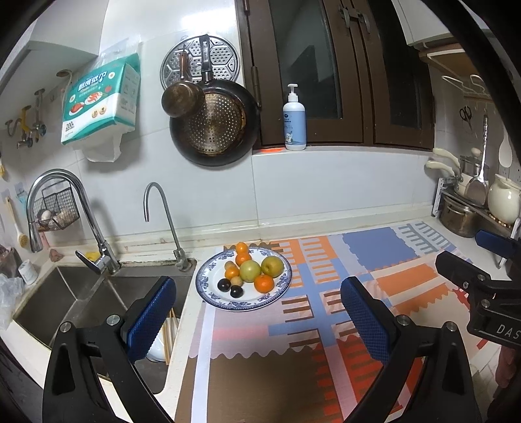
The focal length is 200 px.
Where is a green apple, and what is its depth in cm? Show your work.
Location: (272, 266)
Edge pixels: (262, 261), (283, 270)
Size in pixels = √((283 - 262)² + (270 - 261)²) = 23 px
True size ≈ 5.0 cm
Distance = focal length · true size / size in pixels = 200 · 5.0 / 23 = 43.5 cm
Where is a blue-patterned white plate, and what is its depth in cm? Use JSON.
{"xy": [210, 272], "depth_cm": 46.0}
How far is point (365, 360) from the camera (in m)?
0.223
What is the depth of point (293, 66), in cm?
45.4
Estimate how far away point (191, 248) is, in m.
0.580
